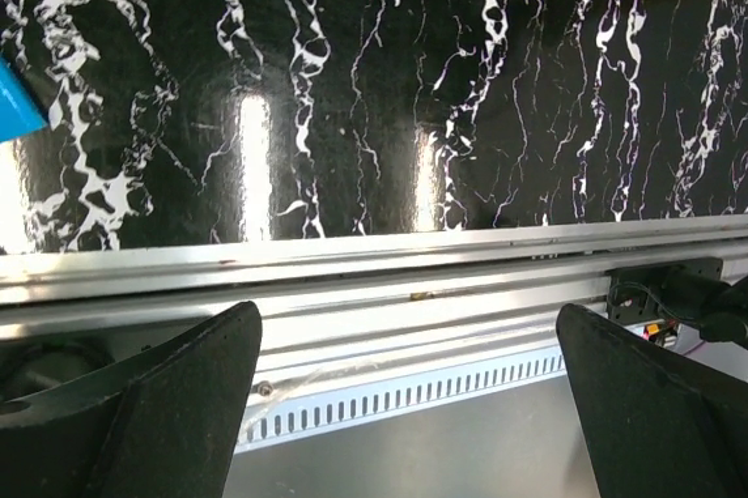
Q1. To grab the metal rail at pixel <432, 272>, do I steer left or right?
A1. Right.

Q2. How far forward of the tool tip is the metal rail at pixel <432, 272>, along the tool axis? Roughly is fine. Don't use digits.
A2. Twenty centimetres.

